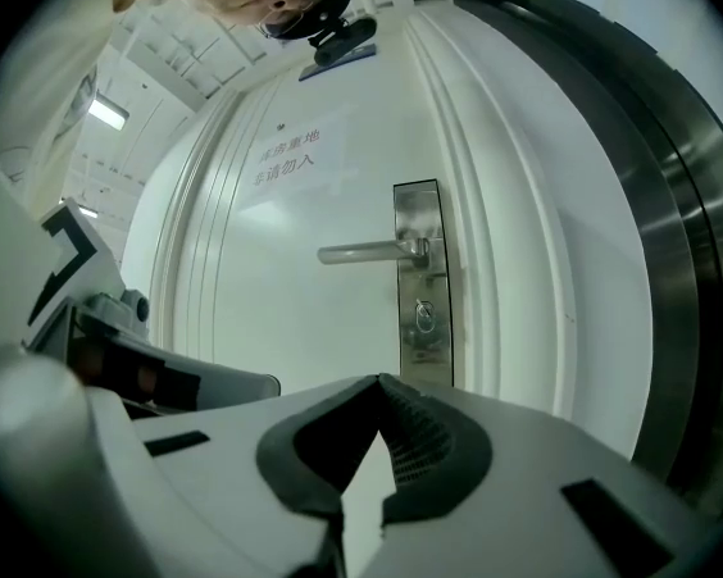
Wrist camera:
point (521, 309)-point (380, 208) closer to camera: point (521, 309)
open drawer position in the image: open drawer not visible
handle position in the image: (369, 254)
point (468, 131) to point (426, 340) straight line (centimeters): 31.3
